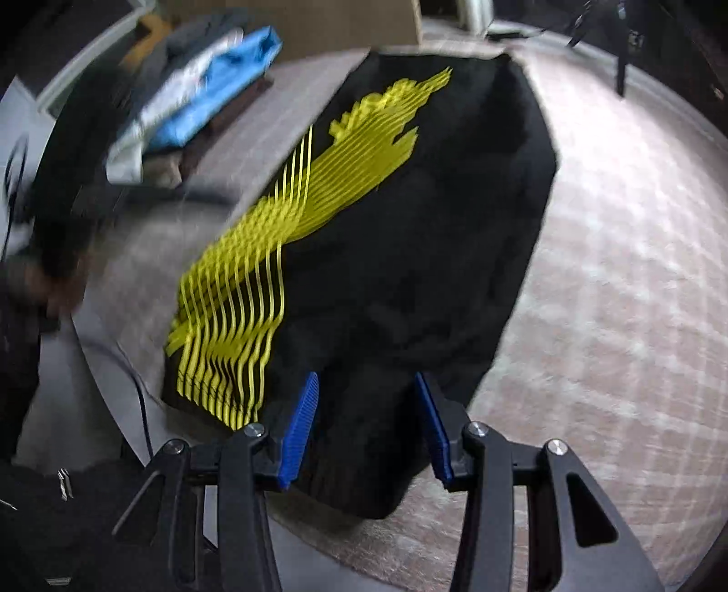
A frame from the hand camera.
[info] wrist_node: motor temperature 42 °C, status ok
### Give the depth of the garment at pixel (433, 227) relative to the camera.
It's about 0.158 meters away.

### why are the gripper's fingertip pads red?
they're blue, not red

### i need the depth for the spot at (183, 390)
0.155 meters or so.

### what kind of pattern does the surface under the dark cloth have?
a pale checked grid

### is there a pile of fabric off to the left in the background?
yes, there's a heap of cloth items at the upper left.

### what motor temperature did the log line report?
42 °C

